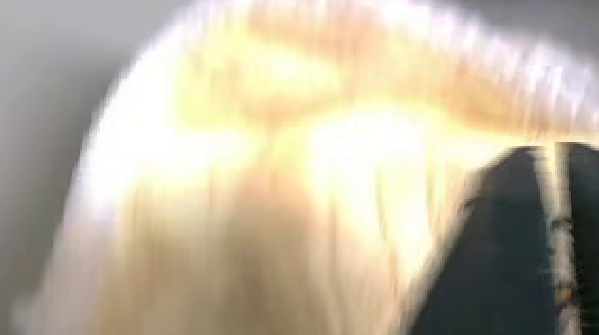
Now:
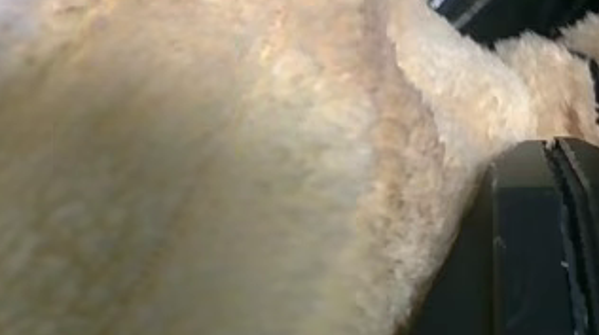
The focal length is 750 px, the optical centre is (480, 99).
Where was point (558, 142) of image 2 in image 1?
on the gripper
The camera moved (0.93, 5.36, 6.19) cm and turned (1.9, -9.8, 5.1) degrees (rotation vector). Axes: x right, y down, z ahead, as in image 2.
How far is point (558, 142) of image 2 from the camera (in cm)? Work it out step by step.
Match in image 1: it moves with the camera, so can't triangulate
Depth ≈ 9.5 cm
